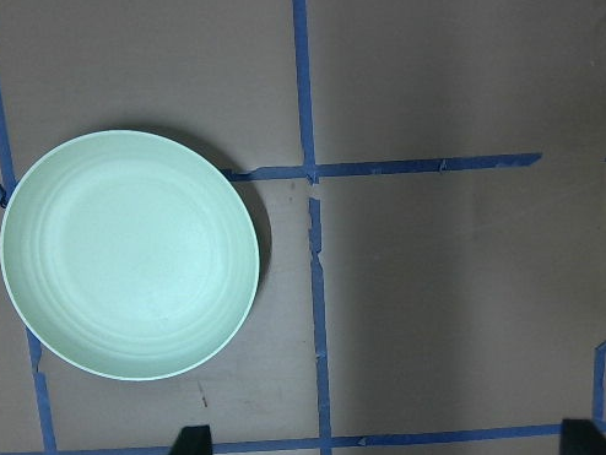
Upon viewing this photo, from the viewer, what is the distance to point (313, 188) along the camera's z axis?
46.7cm

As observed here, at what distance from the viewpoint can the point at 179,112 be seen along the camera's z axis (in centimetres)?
46.1

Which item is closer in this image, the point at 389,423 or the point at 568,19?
the point at 568,19

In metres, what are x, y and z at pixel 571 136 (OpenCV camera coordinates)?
(0.217, -0.074, 0.447)

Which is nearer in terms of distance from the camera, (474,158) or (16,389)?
(474,158)

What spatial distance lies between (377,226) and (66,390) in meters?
0.307

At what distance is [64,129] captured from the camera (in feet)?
1.536

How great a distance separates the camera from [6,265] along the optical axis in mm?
467

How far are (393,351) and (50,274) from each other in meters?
0.294

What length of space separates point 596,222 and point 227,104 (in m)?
0.319

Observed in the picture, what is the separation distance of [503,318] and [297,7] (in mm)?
307

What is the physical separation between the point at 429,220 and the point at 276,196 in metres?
0.129

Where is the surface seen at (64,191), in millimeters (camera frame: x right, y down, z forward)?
(-191, -28, 469)

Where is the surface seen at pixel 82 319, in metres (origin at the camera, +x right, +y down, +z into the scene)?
(-0.185, 0.077, 0.489)

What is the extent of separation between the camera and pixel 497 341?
1.580 feet

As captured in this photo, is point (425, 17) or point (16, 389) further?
point (16, 389)

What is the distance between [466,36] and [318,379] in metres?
0.311

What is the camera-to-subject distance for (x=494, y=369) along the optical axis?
1.596ft

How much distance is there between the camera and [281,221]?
1.553 ft

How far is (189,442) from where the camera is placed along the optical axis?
5.41 inches

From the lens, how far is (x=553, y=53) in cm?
43.6
